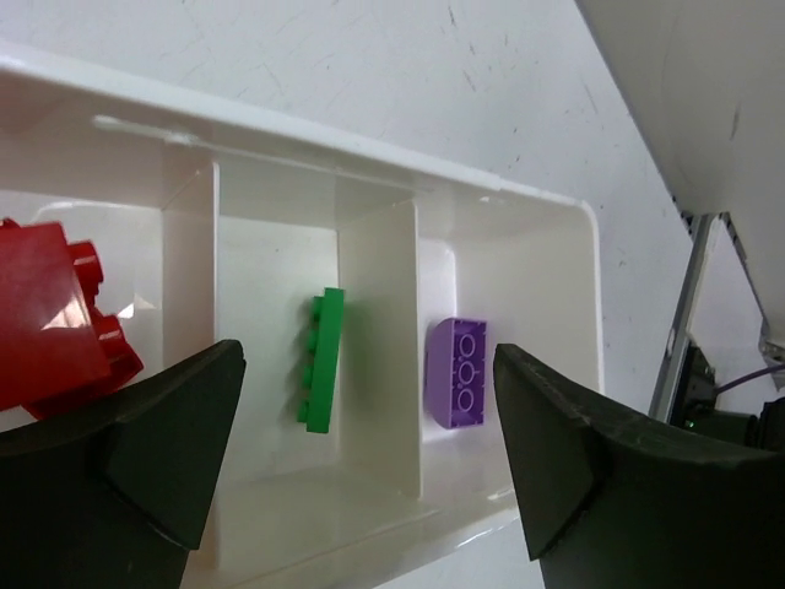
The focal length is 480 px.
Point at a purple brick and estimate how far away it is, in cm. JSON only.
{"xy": [456, 340], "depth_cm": 28.4}
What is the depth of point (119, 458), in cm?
8.3
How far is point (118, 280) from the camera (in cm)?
19.0
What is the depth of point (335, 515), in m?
0.186
